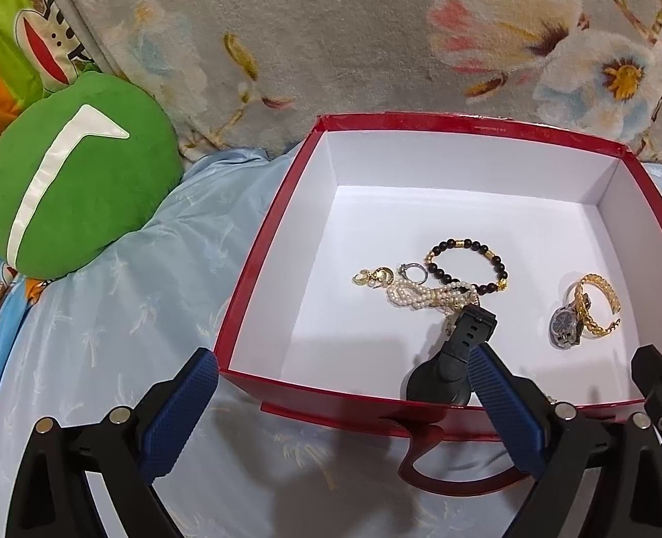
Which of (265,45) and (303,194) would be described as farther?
(265,45)

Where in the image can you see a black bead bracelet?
(466, 264)

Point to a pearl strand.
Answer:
(422, 295)

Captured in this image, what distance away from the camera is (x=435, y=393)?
0.18 metres

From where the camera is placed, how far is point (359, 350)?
229 millimetres

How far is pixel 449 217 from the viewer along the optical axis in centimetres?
29.0

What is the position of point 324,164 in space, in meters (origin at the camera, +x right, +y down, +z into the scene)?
(-0.007, -0.101, 0.292)

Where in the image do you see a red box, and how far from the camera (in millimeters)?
(249, 282), 179 millimeters

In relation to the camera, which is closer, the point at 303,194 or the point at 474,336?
the point at 474,336

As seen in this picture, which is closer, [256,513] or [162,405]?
[162,405]

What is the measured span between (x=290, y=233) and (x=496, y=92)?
0.30 m

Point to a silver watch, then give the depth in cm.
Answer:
(565, 326), 19.1 cm

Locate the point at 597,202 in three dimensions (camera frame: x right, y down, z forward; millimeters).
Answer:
(303, -73, 256)

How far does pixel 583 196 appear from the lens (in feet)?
0.85

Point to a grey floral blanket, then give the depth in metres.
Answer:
(392, 27), 0.251 metres

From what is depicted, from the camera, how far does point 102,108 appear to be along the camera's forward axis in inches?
12.61

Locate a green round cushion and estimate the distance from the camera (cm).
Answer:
[75, 180], 31.0 cm

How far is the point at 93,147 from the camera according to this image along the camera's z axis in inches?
12.54

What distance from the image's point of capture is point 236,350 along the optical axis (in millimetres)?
166

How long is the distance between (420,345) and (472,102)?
29.2 cm

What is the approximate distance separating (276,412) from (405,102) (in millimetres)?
356

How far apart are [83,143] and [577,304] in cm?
58.8

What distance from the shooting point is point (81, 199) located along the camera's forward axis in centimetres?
32.2
